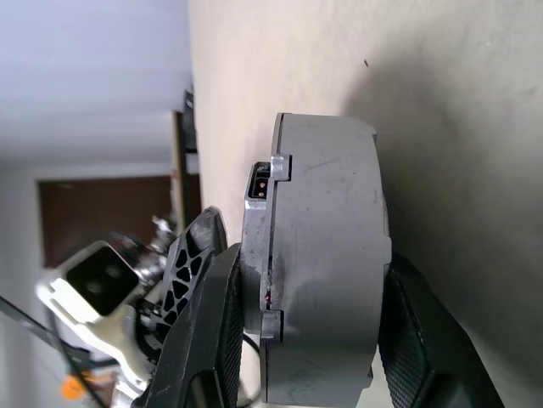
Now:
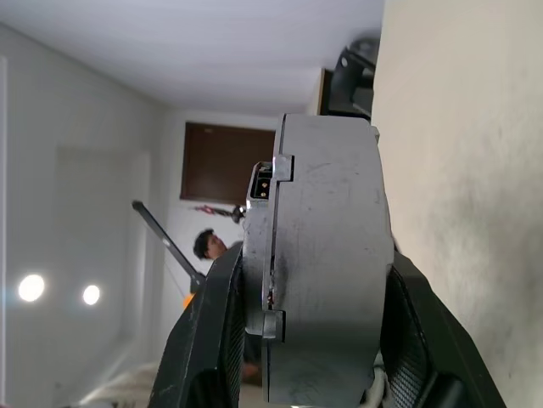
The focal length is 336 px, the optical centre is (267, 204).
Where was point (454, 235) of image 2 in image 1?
hidden
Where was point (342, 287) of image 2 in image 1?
moved
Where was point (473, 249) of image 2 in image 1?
hidden
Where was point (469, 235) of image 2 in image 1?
hidden
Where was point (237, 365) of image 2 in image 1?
on the gripper
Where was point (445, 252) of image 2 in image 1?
hidden
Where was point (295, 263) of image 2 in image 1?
moved
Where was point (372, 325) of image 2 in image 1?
on the gripper
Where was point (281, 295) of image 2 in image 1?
moved
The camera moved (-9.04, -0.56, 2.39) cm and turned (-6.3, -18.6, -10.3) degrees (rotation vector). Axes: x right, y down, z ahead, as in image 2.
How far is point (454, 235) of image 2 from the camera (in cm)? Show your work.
Match in image 1: hidden, so can't triangulate
Depth ~ 22.9 cm
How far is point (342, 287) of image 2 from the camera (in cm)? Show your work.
Match in image 1: it moved, so can't triangulate
Depth ~ 7.2 cm
